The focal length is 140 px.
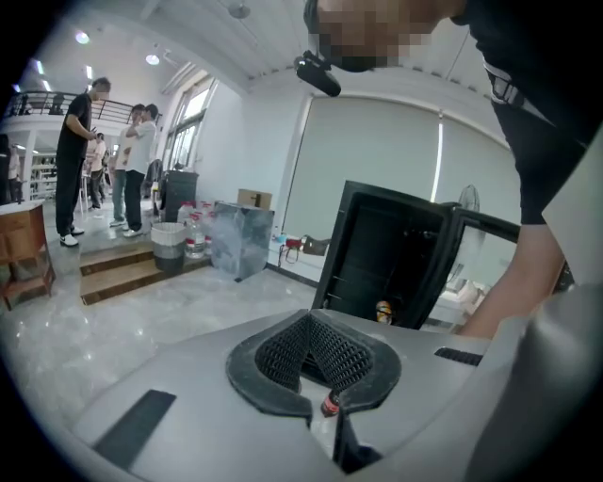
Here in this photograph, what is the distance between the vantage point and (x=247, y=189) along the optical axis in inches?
78.38

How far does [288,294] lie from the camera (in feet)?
4.587

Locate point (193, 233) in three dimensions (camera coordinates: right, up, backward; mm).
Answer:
(-1193, 46, -1308)

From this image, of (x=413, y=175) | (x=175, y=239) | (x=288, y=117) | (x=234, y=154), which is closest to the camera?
(x=175, y=239)

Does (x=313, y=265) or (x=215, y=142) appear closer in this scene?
(x=313, y=265)

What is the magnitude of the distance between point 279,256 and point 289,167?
1.163m

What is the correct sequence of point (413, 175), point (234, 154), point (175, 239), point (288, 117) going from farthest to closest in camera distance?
point (234, 154) → point (288, 117) → point (413, 175) → point (175, 239)

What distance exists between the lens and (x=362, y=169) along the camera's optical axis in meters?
1.513

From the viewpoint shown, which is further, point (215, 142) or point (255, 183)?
point (215, 142)

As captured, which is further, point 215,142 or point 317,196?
point 215,142

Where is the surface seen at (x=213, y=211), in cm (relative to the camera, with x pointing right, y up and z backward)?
(-110.0, 32.6, -153.7)

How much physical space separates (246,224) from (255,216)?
120mm

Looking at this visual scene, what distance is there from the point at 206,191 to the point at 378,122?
3.126m

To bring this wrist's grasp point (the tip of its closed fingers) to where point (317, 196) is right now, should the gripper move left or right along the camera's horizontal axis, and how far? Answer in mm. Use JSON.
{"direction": "right", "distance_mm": 162}

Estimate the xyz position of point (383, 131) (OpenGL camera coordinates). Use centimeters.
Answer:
(95.2, 128.5, -133.5)

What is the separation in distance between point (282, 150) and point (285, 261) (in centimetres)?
147.3

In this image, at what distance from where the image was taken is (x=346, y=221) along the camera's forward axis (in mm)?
486

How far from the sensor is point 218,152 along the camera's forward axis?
7.383ft

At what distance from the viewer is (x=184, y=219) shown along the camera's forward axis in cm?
126.8

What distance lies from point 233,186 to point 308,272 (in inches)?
71.03

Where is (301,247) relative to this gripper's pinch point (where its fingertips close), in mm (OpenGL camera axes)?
(-38, -57, -1647)

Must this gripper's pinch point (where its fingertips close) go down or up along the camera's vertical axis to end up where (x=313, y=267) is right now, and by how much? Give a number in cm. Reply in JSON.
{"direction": "down", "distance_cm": 30.9}

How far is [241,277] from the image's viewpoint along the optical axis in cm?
143.8

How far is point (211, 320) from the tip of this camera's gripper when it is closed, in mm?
1098

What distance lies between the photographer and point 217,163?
2275 mm

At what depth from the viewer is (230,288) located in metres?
1.199

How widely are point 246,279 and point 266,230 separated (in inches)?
22.84
